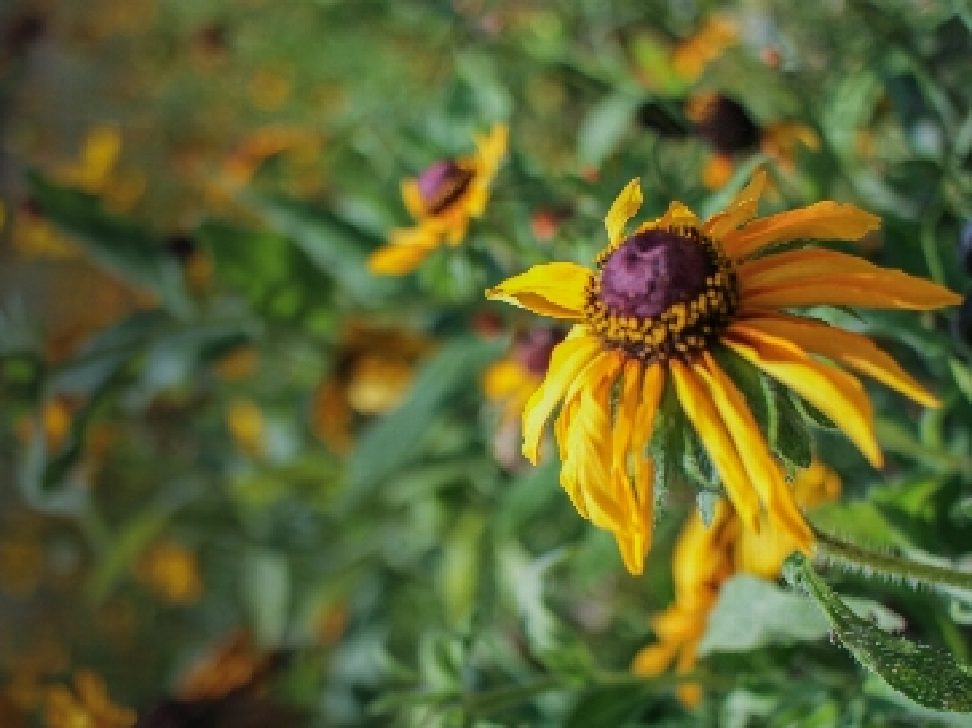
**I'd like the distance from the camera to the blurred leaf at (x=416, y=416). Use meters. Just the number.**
0.402

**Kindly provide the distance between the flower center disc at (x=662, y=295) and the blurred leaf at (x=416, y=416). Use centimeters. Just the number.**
16.4

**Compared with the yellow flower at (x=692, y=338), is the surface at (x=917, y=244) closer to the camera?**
No

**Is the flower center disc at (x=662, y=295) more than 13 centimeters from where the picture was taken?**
Yes

